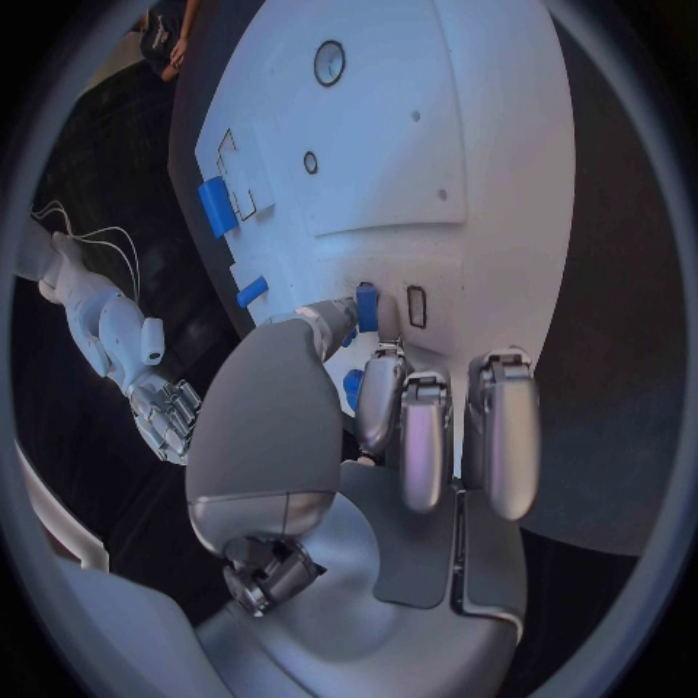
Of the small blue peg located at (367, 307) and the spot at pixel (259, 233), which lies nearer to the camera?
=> The small blue peg located at (367, 307)
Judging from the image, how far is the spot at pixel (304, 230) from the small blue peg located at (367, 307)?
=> 7.6cm
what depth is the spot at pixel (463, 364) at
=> 12.8cm
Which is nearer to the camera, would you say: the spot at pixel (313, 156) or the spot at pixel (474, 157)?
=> The spot at pixel (474, 157)
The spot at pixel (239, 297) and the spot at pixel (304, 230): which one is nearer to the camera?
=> The spot at pixel (304, 230)
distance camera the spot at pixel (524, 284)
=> 7.7cm
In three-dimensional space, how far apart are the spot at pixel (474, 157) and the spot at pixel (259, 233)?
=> 20.9cm
